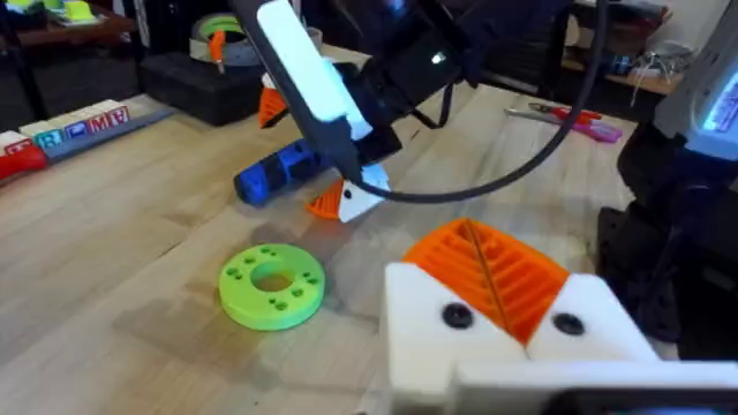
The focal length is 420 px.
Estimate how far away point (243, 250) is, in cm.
41.1
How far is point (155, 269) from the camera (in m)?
0.379
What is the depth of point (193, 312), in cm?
34.5
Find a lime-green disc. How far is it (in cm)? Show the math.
Position in the image: (272, 277)
Opposite edges: (219, 287), (324, 287)
Span in the image = 324 − 219 = 105 px
Physical span ≈ 8.6 cm
Distance from the camera = focal length × physical span / span in the image = 420 × 8.6 / 105 = 34.4 cm
